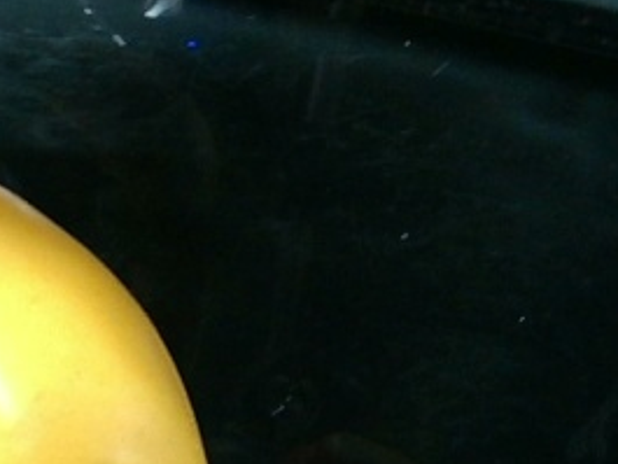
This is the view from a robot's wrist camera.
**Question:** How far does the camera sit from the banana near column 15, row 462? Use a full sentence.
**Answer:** The banana near column 15, row 462 sits 10.5 cm from the camera.

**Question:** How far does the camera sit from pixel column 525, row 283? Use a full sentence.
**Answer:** Pixel column 525, row 283 sits 25.3 cm from the camera.

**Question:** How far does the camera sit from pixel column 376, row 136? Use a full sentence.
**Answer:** Pixel column 376, row 136 sits 23.6 cm from the camera.

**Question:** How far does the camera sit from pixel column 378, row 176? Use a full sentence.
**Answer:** Pixel column 378, row 176 sits 23.9 cm from the camera.

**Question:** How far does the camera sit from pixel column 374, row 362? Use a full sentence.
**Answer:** Pixel column 374, row 362 sits 25.5 cm from the camera.

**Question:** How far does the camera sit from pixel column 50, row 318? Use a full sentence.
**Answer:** Pixel column 50, row 318 sits 10.9 cm from the camera.

